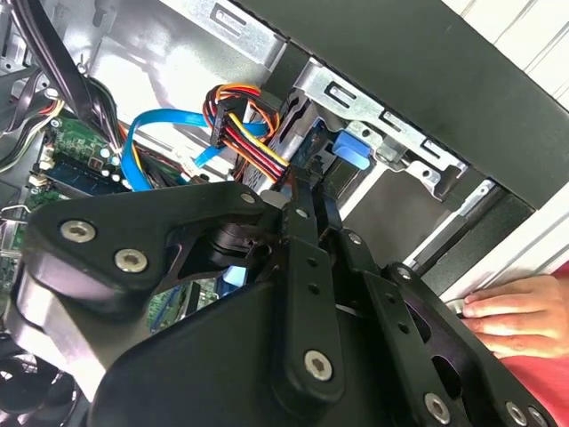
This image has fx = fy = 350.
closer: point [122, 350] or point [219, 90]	Point [122, 350].
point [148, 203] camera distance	0.09m.
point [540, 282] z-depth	0.40m.
